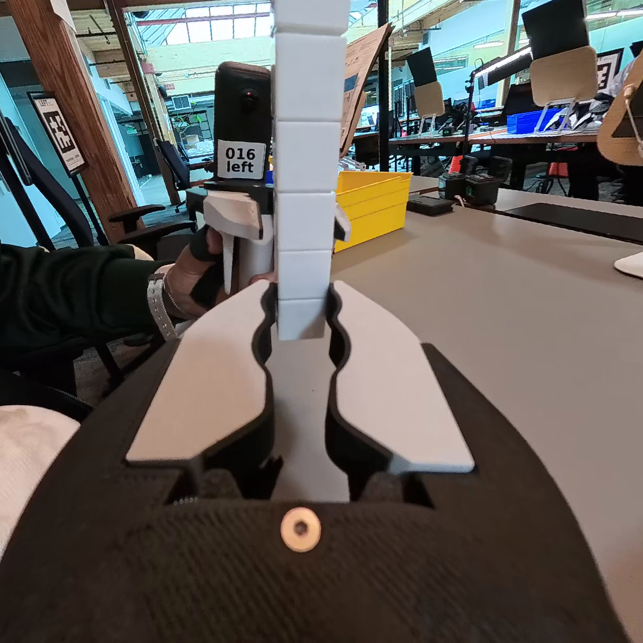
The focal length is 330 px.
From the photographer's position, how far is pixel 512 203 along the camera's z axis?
719 millimetres

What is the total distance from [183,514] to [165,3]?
6702mm

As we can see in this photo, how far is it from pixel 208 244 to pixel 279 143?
151 mm

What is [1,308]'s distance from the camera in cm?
31.6

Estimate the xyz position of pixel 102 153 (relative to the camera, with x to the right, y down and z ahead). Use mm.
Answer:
(-1076, -826, 1492)

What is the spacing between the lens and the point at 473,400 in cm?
8.1

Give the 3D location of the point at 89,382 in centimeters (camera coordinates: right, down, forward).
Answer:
(-110.2, 28.5, 149.8)

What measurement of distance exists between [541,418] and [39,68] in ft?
6.830

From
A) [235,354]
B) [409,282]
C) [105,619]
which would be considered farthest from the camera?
[409,282]

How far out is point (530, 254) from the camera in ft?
1.590

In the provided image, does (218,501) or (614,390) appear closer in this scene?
(218,501)

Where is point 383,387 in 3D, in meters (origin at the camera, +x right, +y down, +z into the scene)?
(0.015, 0.016, 0.083)

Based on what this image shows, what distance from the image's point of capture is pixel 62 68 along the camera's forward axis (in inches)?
51.17

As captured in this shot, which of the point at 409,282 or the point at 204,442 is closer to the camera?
the point at 204,442

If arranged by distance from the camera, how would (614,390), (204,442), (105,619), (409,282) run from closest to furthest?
(105,619), (204,442), (614,390), (409,282)

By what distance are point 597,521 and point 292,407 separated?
7.65 inches

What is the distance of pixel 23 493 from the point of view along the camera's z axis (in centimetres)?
19.4

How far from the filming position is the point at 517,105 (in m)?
3.019

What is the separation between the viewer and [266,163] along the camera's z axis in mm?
268

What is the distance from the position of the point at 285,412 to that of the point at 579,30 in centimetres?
214.9

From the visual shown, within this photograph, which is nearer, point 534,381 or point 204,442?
point 204,442

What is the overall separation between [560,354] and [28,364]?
0.531 meters

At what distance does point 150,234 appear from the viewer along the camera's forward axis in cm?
96.6
